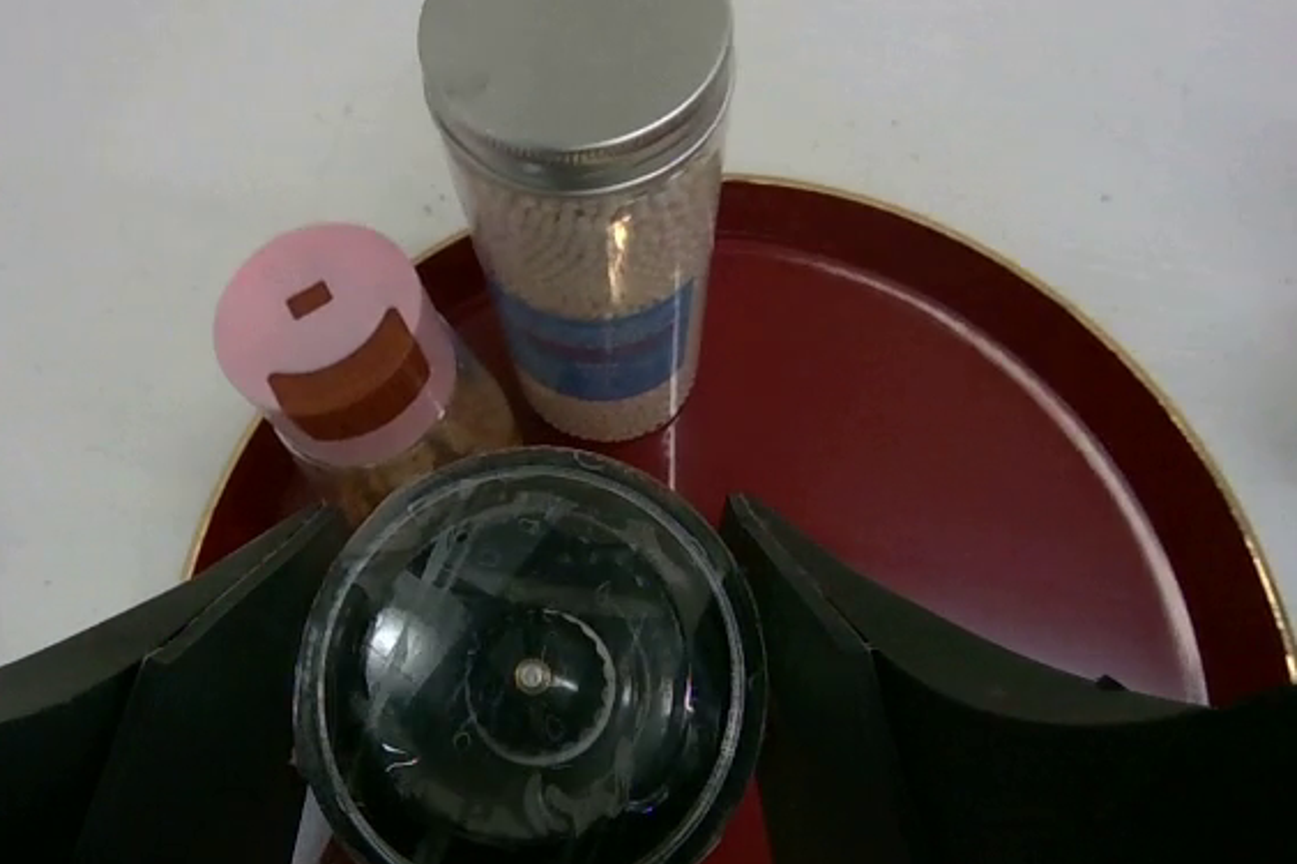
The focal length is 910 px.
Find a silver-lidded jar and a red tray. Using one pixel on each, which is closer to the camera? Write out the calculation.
Silver-lidded jar: at (577, 26), depth ≈ 16.2 cm
Red tray: at (899, 390), depth ≈ 29.2 cm
Comparison: 16.2 < 29.2
Closer to the camera: silver-lidded jar
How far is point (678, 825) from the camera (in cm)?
10.8
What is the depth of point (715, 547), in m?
0.12
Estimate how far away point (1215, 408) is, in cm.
28.3
